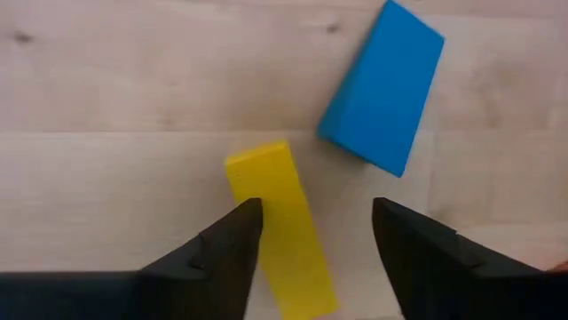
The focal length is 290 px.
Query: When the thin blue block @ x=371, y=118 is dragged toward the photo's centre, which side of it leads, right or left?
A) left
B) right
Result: A
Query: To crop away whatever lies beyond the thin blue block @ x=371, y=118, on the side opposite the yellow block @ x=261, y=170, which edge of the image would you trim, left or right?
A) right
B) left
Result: A
